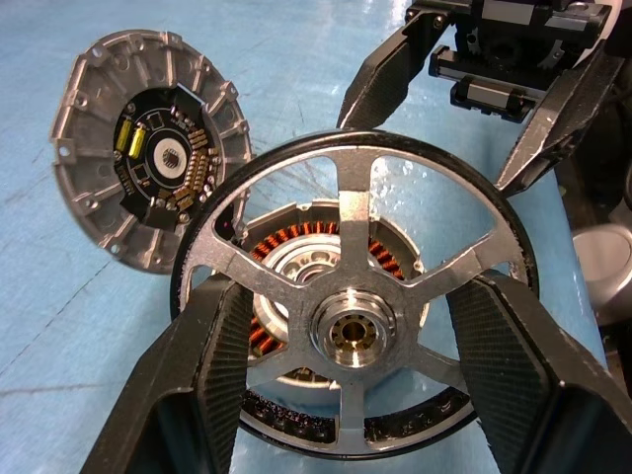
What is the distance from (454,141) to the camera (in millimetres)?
273

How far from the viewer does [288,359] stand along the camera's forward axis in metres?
0.094

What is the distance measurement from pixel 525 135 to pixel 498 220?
0.184 ft

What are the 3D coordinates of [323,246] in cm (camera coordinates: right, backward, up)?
(0.4, -18.4, -0.2)

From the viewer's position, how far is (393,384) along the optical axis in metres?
0.168

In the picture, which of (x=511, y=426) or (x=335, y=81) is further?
(x=335, y=81)

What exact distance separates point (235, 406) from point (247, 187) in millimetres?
47

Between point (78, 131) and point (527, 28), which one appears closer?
point (78, 131)

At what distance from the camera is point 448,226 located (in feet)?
0.744

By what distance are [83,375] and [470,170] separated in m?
0.185

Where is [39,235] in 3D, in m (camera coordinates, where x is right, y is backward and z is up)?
(-0.164, -0.226, 0.004)

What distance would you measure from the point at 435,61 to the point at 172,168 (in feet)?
0.442

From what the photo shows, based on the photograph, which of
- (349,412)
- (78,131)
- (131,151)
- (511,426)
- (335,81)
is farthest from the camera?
(335,81)

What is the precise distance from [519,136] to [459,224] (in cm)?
10.8

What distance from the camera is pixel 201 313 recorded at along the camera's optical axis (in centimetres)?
7.8

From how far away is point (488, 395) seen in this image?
80 millimetres

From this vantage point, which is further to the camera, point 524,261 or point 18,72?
point 18,72

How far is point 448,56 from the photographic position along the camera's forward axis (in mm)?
185

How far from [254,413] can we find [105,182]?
8.9 centimetres

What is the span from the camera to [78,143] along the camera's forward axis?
0.393 ft

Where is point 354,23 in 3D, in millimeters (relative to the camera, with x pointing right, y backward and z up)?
(39, -391, 224)

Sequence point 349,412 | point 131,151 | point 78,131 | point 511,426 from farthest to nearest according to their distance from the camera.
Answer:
point 131,151 > point 78,131 > point 349,412 > point 511,426

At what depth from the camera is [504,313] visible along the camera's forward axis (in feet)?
0.245
